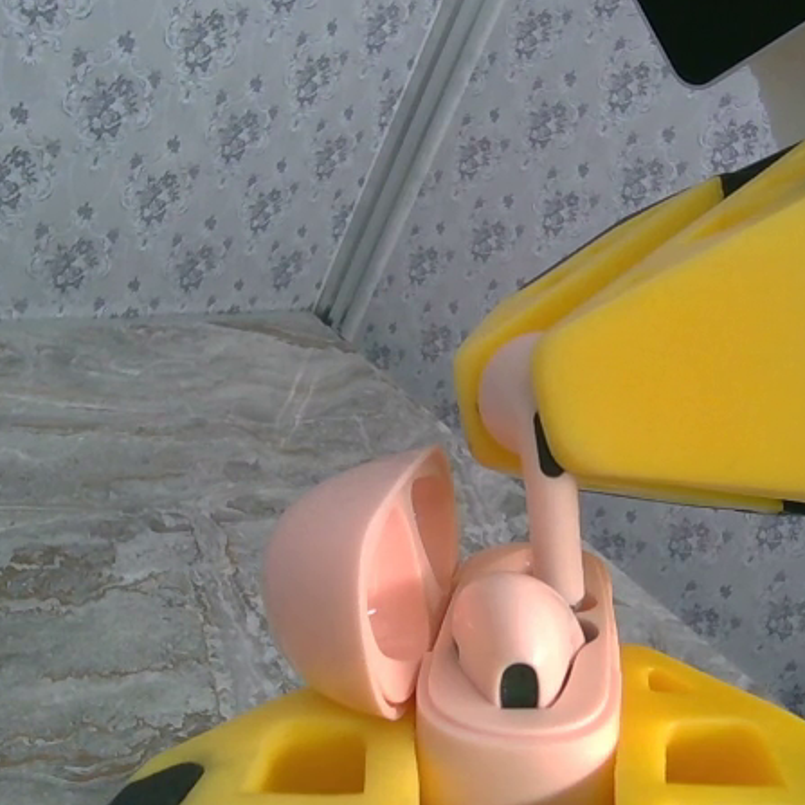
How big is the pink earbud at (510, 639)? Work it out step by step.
True size ≈ 1.2 cm
Endpoints: (482, 695), (540, 580)
Size in pixels = √((540 - 482)² + (695 - 580)²) = 129 px
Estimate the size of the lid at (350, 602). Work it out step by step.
True size ≈ 2.7 cm
Endpoints: (327, 695), (386, 458)
Size in pixels = √((386 - 327)² + (695 - 458)²) = 244 px
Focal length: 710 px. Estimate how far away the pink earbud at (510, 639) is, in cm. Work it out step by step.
Distance = focal length × true size / size in pixels = 710 × 1.2 / 129 = 6.6 cm
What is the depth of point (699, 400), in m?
0.072
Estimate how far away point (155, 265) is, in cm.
62.5
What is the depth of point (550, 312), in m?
0.094
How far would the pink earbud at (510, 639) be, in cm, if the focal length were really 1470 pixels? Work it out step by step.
Distance = focal length × true size / size in pixels = 1470 × 1.2 / 129 = 13.7 cm
